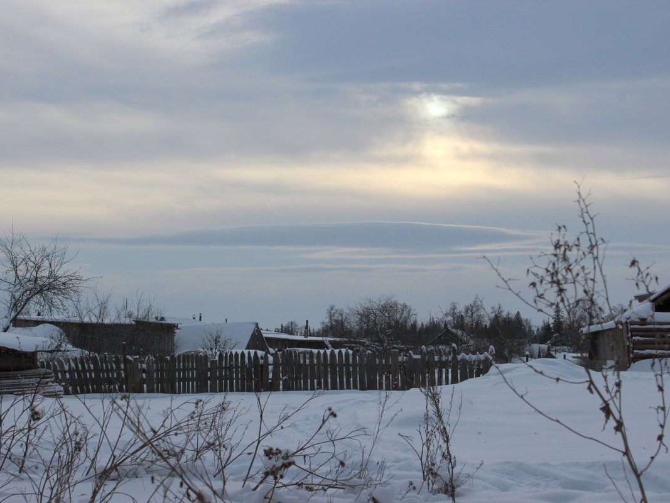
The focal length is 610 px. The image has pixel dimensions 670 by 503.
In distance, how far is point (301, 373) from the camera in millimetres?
14855

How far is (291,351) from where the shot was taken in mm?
15265

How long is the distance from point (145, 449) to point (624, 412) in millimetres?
6074

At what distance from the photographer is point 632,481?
4629mm

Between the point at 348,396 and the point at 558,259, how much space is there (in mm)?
10395

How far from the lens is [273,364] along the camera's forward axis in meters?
14.7

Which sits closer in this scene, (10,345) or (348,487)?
(348,487)

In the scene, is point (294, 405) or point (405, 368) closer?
point (294, 405)

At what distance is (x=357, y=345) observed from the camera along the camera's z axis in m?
44.0

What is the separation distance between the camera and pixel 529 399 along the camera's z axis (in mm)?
9525

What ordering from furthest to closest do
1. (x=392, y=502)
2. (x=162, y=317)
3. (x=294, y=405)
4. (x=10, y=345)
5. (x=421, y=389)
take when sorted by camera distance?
(x=162, y=317) > (x=10, y=345) > (x=294, y=405) > (x=421, y=389) > (x=392, y=502)

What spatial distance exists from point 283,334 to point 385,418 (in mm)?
53602

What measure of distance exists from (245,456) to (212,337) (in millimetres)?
35148

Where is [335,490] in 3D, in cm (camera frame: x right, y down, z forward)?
(0, 176, 452)

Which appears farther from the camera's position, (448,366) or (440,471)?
(448,366)

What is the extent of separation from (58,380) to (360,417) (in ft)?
34.0

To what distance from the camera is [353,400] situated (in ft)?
38.4

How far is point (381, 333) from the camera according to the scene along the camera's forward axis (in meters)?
51.1

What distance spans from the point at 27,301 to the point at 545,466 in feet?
78.8

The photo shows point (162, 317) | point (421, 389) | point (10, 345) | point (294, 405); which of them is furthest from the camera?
point (162, 317)

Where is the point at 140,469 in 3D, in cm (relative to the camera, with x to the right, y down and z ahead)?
(-166, 187, 522)

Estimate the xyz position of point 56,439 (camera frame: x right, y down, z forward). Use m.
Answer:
(-2.99, 2.02, 6.53)

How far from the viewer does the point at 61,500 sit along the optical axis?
3727 millimetres
